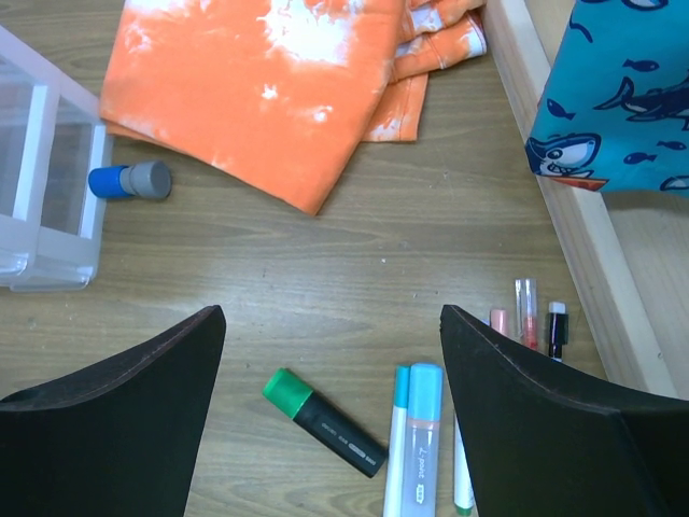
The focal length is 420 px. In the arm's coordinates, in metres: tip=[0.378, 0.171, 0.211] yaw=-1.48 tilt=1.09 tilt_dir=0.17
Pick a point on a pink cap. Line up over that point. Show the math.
Pink cap: at (498, 315)
Spot straight below the gripper: (377, 335)
Offset right in the image: about 0.094 m
Offset up in the image: about 0.014 m
Image right, in the arm's axes = (cos(yaw), sin(yaw)) = (cos(-1.48), sin(-1.48)) = (0.091, -0.996)
Image up, in the arm's axes = (-sin(yaw), cos(yaw)) = (0.996, 0.091)
Move = offset right * image right + offset up * image up = 0.094 * (0.091, -0.996) + 0.014 * (0.996, 0.091) = (0.022, -0.092) m
Target = tip + move = (0.378, 0.171) + (0.022, -0.092) = (0.400, 0.079) m
Length of the move = sqrt(0.022^2 + (-0.092)^2) = 0.095 m
Lined up already (within 0.02 m)? 0.095 >= 0.02, so no
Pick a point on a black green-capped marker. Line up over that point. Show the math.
Black green-capped marker: at (285, 390)
Spot straight below the gripper: (377, 335)
Offset right in the image: about -0.070 m
Offset up in the image: about -0.041 m
Image right, in the arm's axes = (cos(yaw), sin(yaw)) = (cos(-1.48), sin(-1.48)) = (0.091, -0.996)
Image up, in the arm's axes = (-sin(yaw), cos(yaw)) = (0.996, 0.091)
Move = offset right * image right + offset up * image up = -0.070 * (0.091, -0.996) + (-0.041) * (0.996, 0.091) = (-0.047, 0.066) m
Target = tip + move = (0.378, 0.171) + (-0.047, 0.066) = (0.331, 0.237) m
Length of the move = sqrt((-0.047)^2 + 0.066^2) = 0.081 m
Lined up already (within 0.02 m)? 0.081 >= 0.02, so no
